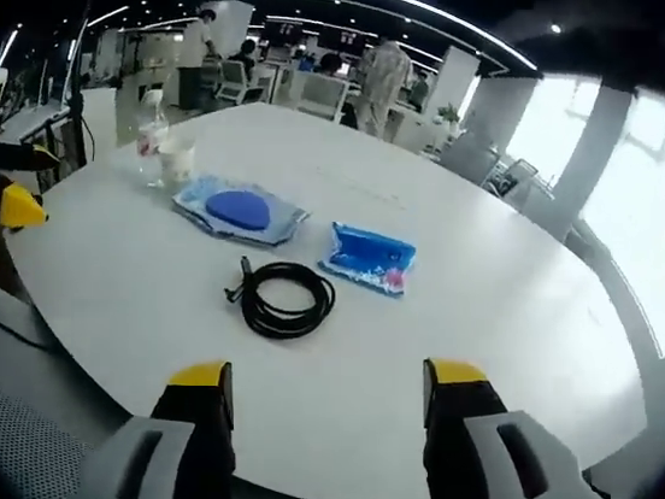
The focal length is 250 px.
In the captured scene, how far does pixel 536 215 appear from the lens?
43.59 inches

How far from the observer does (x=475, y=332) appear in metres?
0.337

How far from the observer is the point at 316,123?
3.119ft

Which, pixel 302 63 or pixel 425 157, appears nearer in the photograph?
pixel 425 157

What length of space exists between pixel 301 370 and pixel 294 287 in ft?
0.357

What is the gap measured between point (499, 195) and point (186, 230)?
2.336 m

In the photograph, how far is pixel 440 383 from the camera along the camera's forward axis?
8.2cm

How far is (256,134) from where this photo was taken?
2.244 ft

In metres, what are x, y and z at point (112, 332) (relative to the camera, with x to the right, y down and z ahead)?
(-0.230, 0.085, 0.182)

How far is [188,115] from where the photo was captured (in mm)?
2777

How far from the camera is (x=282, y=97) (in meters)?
3.124

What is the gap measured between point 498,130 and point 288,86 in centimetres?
352.8

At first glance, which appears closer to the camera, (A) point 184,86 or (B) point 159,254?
(B) point 159,254

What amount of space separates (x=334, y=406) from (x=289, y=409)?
43 mm

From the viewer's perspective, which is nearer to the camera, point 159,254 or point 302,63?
point 159,254

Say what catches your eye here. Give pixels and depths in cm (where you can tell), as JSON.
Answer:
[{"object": "flat pouch", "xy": [237, 210], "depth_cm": 37.1}, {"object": "smaller packet", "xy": [366, 258], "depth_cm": 37.4}, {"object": "coiled cable", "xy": [286, 301]}, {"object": "round table", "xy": [515, 309], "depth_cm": 41.4}]

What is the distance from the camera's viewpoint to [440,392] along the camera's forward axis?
0.077m

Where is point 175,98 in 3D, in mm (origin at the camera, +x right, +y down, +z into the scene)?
(-2489, -2457, 2975)
